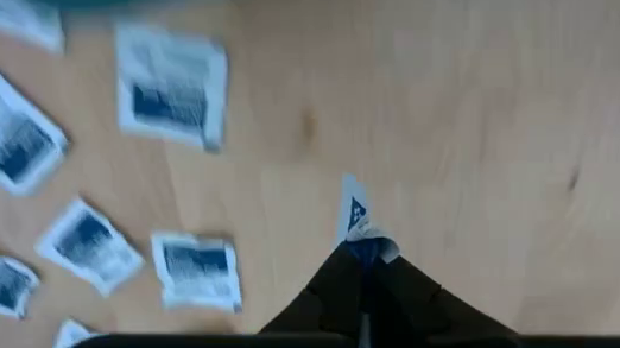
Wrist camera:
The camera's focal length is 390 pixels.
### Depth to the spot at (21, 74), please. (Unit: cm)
18.0 cm

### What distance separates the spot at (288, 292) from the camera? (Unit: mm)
221 mm

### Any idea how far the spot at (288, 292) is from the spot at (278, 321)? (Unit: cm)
16.7 cm

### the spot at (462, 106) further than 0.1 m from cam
yep

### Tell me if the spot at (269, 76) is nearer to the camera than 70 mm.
nope

